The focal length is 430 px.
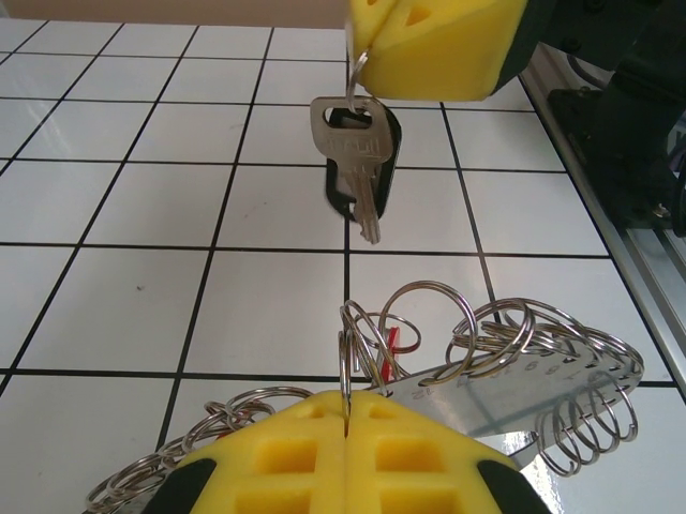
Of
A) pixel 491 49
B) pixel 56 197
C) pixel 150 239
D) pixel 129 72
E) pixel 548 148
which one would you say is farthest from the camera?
pixel 129 72

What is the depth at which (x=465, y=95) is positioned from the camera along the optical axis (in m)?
0.114

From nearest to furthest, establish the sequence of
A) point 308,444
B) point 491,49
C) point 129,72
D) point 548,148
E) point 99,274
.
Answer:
1. point 308,444
2. point 491,49
3. point 99,274
4. point 548,148
5. point 129,72

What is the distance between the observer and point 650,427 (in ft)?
0.781

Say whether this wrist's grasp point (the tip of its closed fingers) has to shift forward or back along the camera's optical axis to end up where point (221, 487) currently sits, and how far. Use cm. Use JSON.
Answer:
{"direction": "back", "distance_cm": 3.5}

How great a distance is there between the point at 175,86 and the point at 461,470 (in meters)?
0.500

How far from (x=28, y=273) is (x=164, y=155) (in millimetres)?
149

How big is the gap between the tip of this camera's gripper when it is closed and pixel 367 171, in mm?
64

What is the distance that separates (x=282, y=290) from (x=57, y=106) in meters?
0.342

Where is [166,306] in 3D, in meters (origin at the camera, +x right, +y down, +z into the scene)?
(-0.116, 0.032, 0.282)

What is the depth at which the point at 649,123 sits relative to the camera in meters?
0.343

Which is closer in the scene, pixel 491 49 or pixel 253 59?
pixel 491 49

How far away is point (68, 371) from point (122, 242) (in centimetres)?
10.3

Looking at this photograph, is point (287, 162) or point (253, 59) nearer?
point (287, 162)

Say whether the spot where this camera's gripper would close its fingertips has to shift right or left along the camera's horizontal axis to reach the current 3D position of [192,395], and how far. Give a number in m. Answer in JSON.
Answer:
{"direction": "left", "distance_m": 0.087}

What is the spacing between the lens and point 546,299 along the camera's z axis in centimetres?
29.3

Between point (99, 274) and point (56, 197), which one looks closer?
point (99, 274)

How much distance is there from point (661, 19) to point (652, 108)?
6.7 cm

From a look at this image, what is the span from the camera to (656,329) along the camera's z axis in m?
0.279

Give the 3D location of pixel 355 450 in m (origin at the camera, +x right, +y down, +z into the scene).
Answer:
(0.002, 0.031, 0.068)

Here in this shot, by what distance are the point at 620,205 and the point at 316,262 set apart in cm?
25.4

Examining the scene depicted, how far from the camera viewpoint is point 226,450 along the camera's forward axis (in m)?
0.068

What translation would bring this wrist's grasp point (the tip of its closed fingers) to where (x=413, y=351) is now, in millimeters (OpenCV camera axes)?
(44, 24, 172)

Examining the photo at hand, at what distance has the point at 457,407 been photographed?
10.9cm

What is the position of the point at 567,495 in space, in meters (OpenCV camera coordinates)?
(0.116, 0.121, 0.215)

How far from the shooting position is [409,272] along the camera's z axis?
305 mm

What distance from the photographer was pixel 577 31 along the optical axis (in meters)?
0.140
